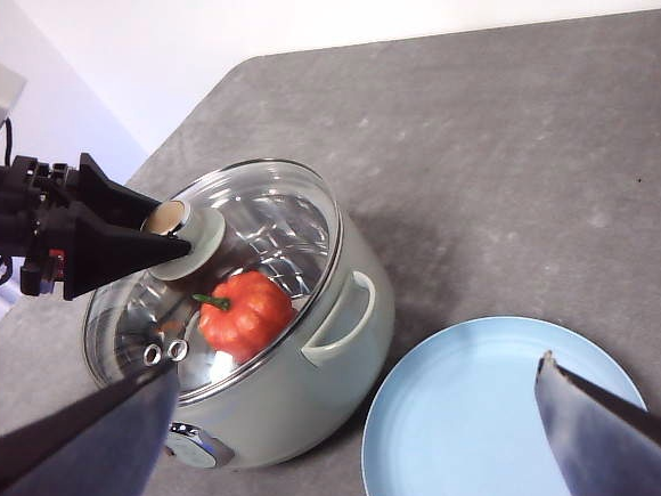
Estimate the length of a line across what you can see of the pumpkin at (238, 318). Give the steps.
True span: about 7.6 cm
Edges: (203, 336), (285, 294)
Span in pixels = sqrt((285 - 203)^2 + (336 - 294)^2) = 92 px
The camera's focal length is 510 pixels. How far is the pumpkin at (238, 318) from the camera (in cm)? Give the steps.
Distance = focal length * true span / span in pixels = 510 * 7.6 / 92 = 42.1 cm
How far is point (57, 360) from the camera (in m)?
0.66
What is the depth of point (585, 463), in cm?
9.1
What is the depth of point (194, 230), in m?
0.38
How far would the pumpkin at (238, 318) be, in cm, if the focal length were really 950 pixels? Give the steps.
Distance = focal length * true span / span in pixels = 950 * 7.6 / 92 = 78.5 cm
